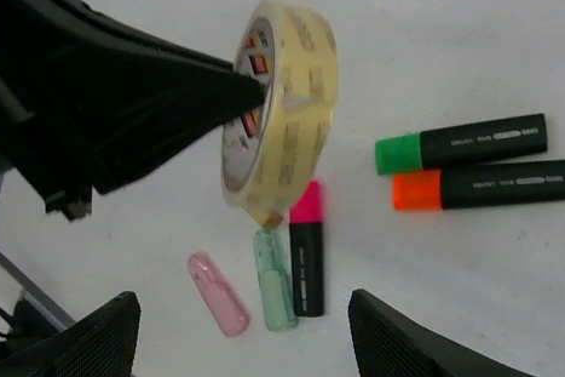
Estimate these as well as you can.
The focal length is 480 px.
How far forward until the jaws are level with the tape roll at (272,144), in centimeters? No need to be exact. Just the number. 6
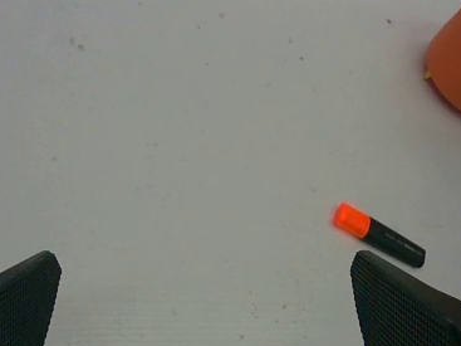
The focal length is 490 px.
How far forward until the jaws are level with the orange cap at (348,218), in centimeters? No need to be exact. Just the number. 23
